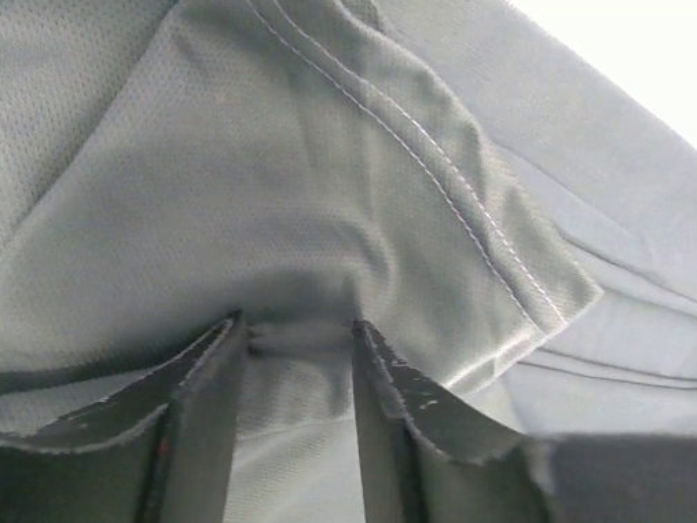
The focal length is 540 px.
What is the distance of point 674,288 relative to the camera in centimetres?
30.9

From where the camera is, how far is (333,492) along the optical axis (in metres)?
0.187

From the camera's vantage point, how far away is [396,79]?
0.143m

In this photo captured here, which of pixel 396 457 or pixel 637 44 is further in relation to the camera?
pixel 637 44

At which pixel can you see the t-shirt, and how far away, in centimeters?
(294, 179), 14.1 centimeters

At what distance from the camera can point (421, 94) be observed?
149mm

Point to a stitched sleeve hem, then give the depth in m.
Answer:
(458, 194), 0.155 m

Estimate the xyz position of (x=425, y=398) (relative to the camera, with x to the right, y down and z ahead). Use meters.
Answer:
(0.013, 0.023, 0.091)

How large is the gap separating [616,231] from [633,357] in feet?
0.301

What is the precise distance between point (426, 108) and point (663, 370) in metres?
0.276

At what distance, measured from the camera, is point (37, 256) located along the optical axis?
0.367 feet

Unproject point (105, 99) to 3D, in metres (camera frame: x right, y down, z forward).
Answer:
(-0.052, -0.035, 0.113)

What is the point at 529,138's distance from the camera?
7.86 inches

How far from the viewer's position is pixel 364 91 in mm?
139

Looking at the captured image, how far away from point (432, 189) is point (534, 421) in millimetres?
158

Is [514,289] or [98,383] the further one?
[514,289]

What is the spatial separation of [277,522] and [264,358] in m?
0.063

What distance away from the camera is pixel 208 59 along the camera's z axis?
12.0cm

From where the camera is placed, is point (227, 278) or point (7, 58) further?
point (227, 278)
